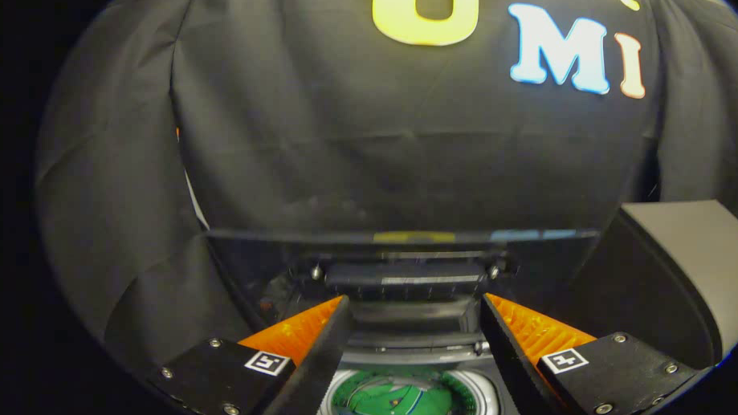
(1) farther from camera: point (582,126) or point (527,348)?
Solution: point (582,126)
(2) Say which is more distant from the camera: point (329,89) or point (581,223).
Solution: point (581,223)
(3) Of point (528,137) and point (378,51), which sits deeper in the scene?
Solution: point (528,137)
